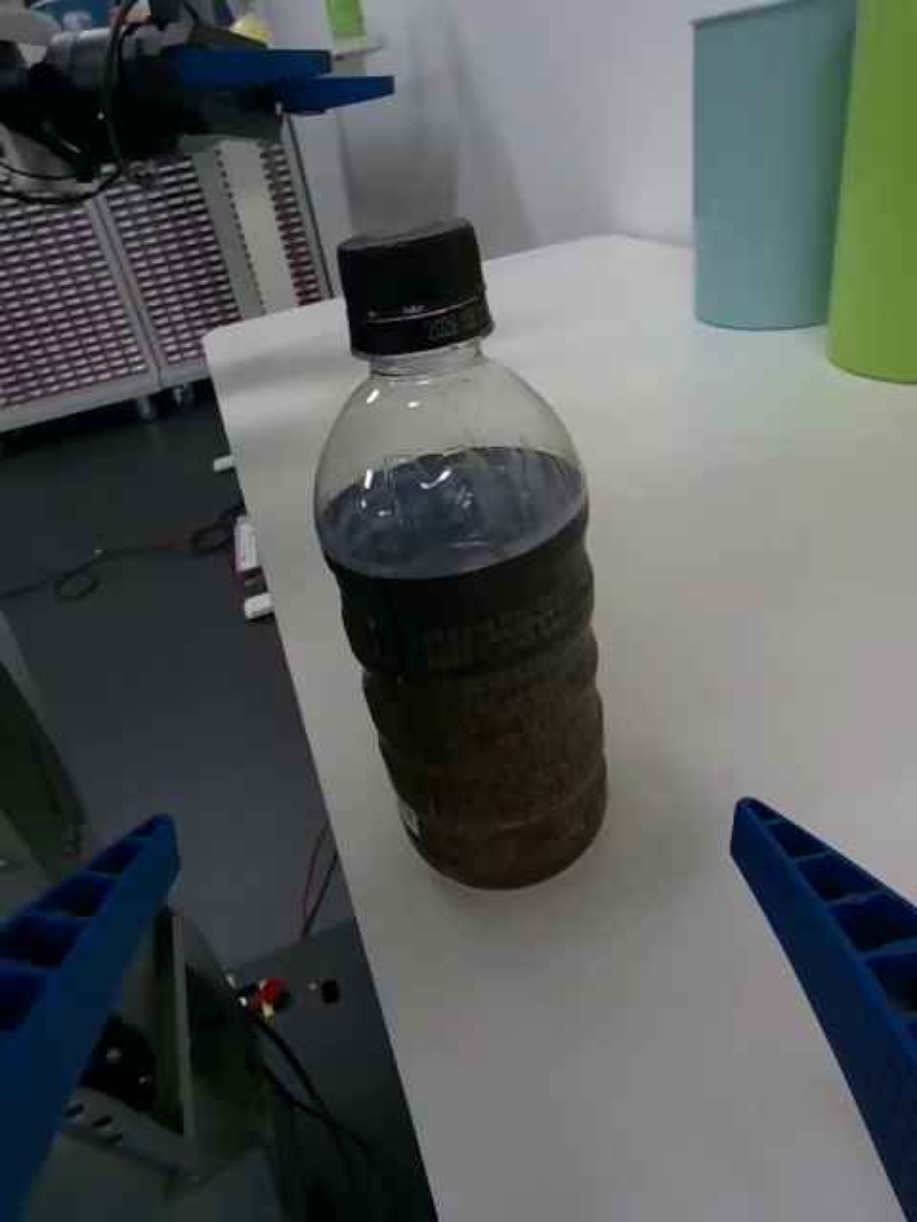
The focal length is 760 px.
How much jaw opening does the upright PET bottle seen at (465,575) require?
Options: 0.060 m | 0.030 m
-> 0.060 m
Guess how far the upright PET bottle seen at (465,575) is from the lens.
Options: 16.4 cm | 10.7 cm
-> 16.4 cm
